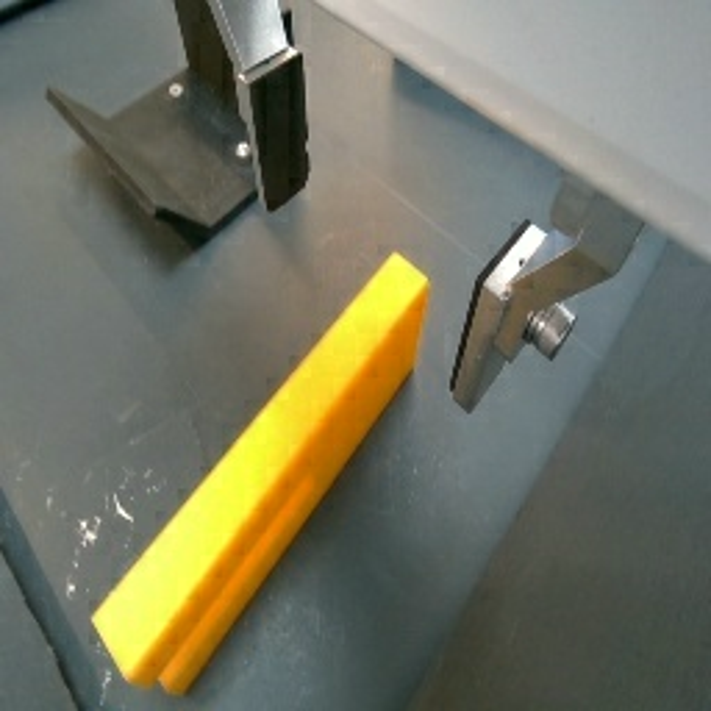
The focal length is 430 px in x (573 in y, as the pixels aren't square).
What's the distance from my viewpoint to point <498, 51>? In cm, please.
roughly 7 centimeters
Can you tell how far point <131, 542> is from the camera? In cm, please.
roughly 19 centimeters
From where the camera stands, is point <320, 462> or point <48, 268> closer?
point <320, 462>
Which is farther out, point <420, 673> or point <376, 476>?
point <376, 476>
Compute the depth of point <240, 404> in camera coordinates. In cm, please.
roughly 22 centimeters
